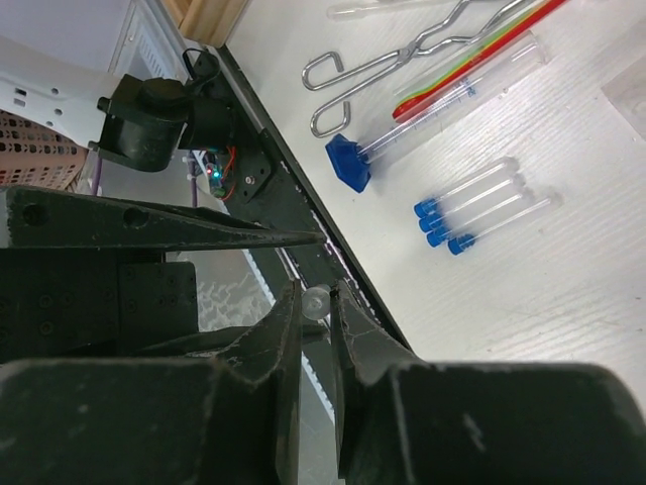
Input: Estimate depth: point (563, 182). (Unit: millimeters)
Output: 268 millimeters from the camera.
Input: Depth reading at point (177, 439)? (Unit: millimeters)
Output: 31 millimeters, roughly.
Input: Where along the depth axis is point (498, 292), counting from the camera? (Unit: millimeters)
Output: Point (498, 292) sits about 306 millimeters away.
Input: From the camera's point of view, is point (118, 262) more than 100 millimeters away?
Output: Yes
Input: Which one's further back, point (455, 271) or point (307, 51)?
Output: Point (307, 51) is farther.
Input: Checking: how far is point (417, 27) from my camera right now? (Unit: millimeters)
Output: Estimated at 322 millimeters.
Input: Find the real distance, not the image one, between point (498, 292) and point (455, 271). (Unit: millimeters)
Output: It's about 37 millimeters.
